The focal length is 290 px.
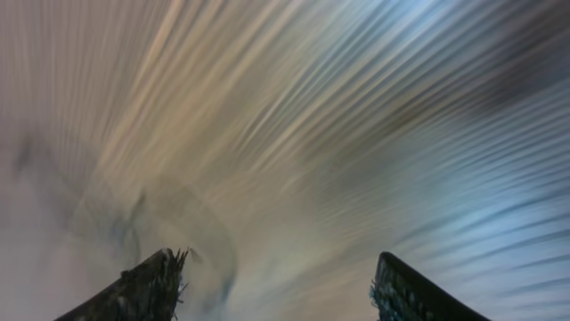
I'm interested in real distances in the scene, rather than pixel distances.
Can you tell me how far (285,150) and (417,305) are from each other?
0.105m

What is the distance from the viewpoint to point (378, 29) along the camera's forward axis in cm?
10.8

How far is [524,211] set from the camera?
0.366 ft

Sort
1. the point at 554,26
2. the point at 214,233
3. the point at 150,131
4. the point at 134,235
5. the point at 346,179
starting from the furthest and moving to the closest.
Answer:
the point at 134,235, the point at 214,233, the point at 150,131, the point at 346,179, the point at 554,26

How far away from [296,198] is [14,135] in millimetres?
450

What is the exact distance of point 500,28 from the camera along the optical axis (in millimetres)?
90

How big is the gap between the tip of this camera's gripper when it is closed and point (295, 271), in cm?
12.3

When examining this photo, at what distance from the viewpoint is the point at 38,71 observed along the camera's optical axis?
0.269 m

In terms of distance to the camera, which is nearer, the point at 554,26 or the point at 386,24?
the point at 554,26

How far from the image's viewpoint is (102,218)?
0.373 metres

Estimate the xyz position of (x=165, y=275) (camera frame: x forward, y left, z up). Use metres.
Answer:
(0.084, 0.034, -0.034)

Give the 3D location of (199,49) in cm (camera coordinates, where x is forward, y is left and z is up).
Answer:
(15.7, 4.5, 6.0)

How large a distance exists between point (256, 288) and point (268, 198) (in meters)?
0.109

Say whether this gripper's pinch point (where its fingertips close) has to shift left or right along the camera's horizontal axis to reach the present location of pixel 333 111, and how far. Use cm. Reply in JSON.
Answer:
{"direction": "right", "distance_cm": 2.4}

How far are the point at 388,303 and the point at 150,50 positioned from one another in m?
0.182

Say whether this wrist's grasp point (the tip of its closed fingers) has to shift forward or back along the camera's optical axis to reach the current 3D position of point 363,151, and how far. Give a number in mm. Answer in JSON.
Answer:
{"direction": "forward", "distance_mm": 40}

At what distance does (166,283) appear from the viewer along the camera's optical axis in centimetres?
8.4

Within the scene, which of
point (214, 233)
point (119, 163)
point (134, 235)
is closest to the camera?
point (214, 233)

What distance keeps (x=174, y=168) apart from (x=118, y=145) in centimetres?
7.1

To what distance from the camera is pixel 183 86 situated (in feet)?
0.580

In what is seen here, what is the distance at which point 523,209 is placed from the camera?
111 mm

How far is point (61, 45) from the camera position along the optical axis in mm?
227

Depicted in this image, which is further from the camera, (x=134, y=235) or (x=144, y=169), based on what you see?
(x=134, y=235)

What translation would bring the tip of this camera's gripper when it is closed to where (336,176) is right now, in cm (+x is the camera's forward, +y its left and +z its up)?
(5.5, -2.8, 2.6)

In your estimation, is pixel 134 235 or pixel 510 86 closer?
pixel 510 86

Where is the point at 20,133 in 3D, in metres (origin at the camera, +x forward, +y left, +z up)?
(0.381, 0.348, 0.035)

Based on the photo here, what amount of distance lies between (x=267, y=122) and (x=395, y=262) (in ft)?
0.322
